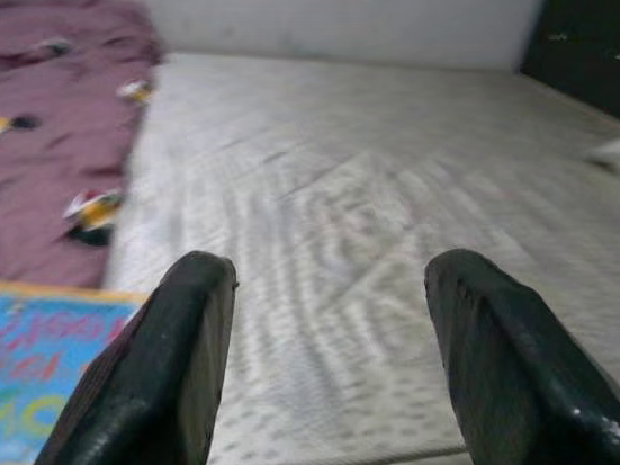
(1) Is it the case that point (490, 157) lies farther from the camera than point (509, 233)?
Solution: Yes
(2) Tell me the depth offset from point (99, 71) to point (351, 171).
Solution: -8.0 in
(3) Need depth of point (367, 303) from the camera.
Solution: 20.8 in
